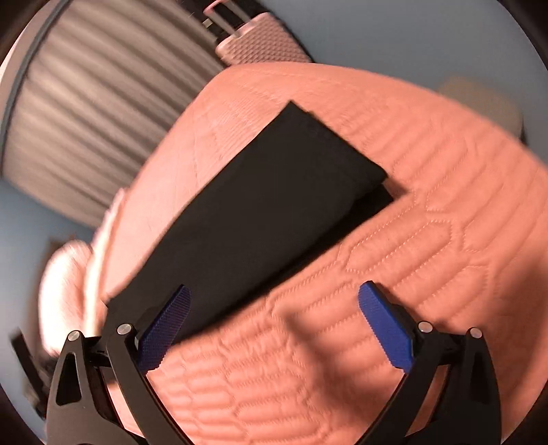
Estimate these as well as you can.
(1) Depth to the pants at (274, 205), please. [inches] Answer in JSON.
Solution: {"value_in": 8.5}
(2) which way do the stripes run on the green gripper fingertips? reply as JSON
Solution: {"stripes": null, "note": "the fingertips are plain blue-purple, not green, with no visible stripes"}
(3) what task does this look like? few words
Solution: folding dark clothing on a bed
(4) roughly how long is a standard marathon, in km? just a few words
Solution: about 42.2 km
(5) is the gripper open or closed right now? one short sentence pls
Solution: The gripper is open.
